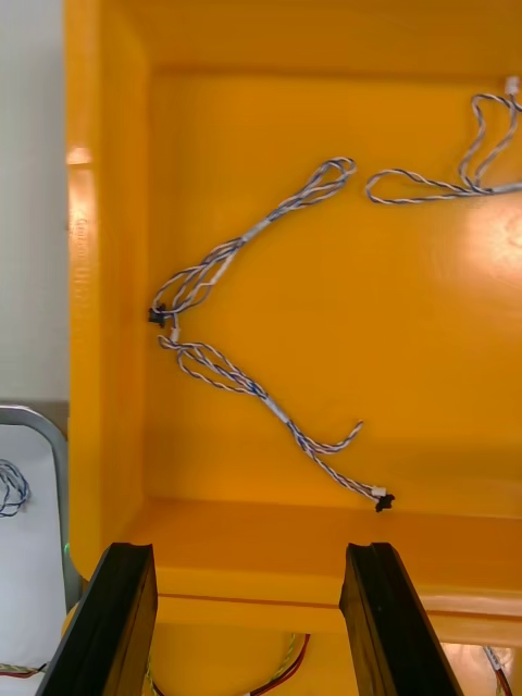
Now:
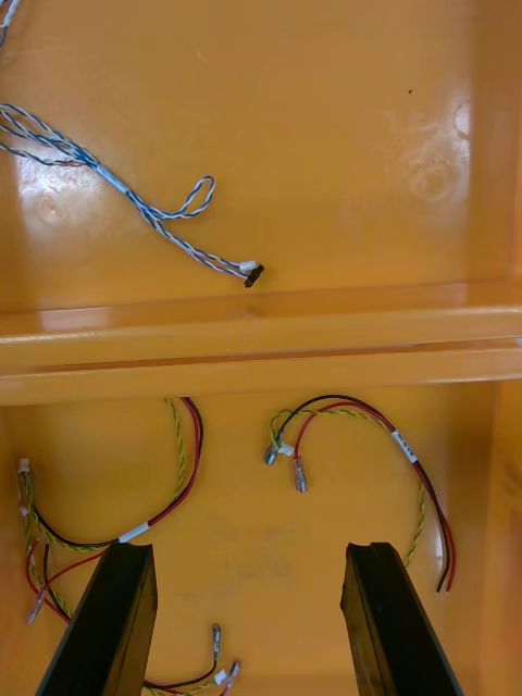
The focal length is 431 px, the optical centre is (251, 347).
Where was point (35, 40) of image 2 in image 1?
[232, 295]
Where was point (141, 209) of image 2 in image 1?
[297, 437]
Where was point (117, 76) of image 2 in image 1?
[296, 330]
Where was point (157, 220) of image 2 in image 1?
[309, 448]
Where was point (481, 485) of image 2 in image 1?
out of view
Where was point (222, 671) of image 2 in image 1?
out of view
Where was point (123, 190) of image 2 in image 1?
[284, 420]
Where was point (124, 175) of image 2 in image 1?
[287, 407]
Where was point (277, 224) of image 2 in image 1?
[409, 461]
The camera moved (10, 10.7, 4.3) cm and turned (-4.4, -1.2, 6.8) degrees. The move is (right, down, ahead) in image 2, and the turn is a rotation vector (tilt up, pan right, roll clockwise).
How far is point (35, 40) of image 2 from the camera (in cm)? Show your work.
Match in image 1: (232, 295)
Lens distortion: small
Corrected for the turn = (232, 295) rotated by (4.4, 1.2, -6.8) degrees = (233, 263)
Parallax in y = 263 - 40 = 223 px
Pixels from centre = 263 - 347 = -84 px
Depth = (focal length × move down - pixels from centre × move ahead) / parallax = (431 × 10.7 - (-84) × 4.3) / 223 = (4611.7 - (-361.2)) / 223 = 4972.9 / 223 = 22.3 cm
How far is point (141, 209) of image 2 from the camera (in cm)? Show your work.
Match in image 1: (297, 437)
Lens distortion: small
Corrected for the turn = (297, 437) rotated by (4.4, 1.2, -6.8) degrees = (314, 397)
Parallax in y = 397 - 209 = 188 px
Pixels from centre = 397 - 347 = 50 px
Depth = (focal length × move down - pixels from centre × move ahead) / parallax = (431 × 10.7 - 50 × 4.3) / 188 = (4611.7 - 215) / 188 = 4396.7 / 188 = 23.4 cm
